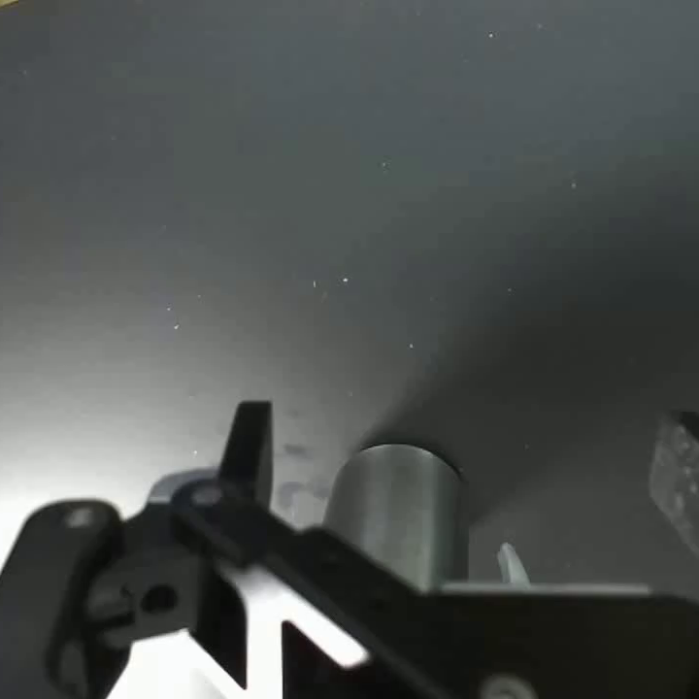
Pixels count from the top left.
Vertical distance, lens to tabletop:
17.0 inches
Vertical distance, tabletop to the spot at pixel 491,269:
0.0 inches
